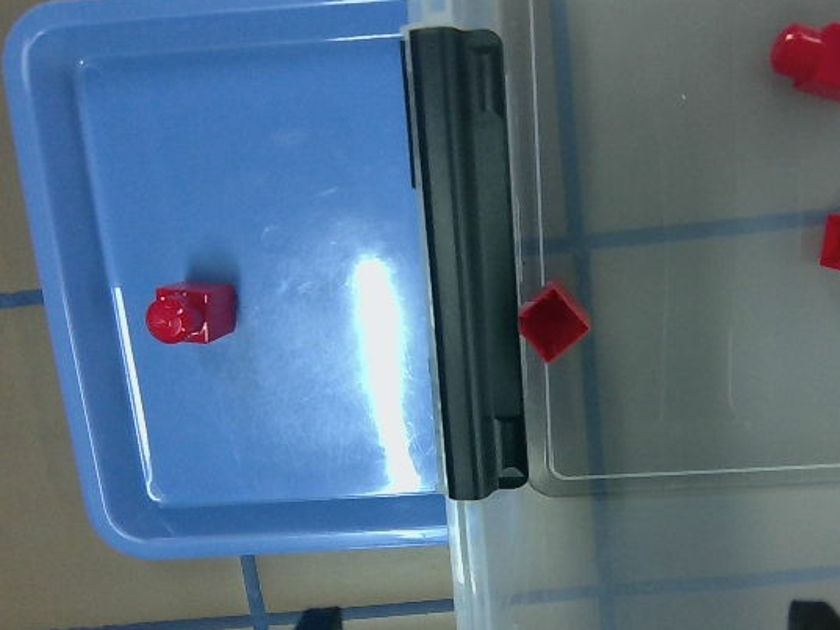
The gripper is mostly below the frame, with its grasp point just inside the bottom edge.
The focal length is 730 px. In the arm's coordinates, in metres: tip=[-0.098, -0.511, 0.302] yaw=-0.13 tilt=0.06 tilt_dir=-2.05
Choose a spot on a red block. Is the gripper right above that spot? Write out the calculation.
Red block: pixel (839, 63)
Going straight down, the gripper lands at: (537, 372)
Error right in the image ~ 0.161 m
Error up in the image ~ 0.168 m
Image right, in the arm's axes = (cos(yaw), sin(yaw)) = (cos(-0.13), sin(-0.13)) = (0.992, -0.130)
Image up, in the arm's axes = (-sin(yaw), cos(yaw)) = (0.130, 0.992)
Move = error right * image right + error up * image up = 0.161 * (0.992, -0.130) + 0.168 * (0.130, 0.992) = (0.182, 0.146) m
Goal = tip + move = (-0.098, -0.511) + (0.182, 0.146) = (0.084, -0.365) m
Distance to move = sqrt(0.182**2 + 0.146**2) = 0.233 m
Lined up (within 0.02 m)? 0.233 >= 0.02, so no
